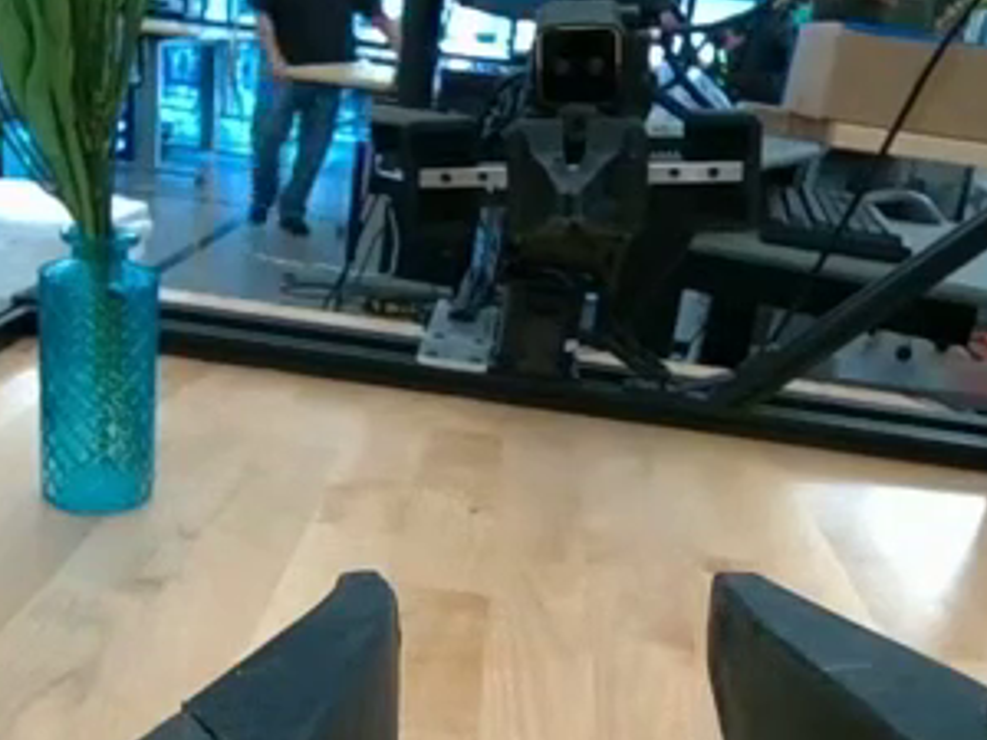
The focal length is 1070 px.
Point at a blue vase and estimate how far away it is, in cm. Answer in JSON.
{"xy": [100, 376], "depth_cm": 50.0}
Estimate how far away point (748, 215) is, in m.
0.558
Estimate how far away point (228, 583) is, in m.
0.469
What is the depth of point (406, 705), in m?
0.401
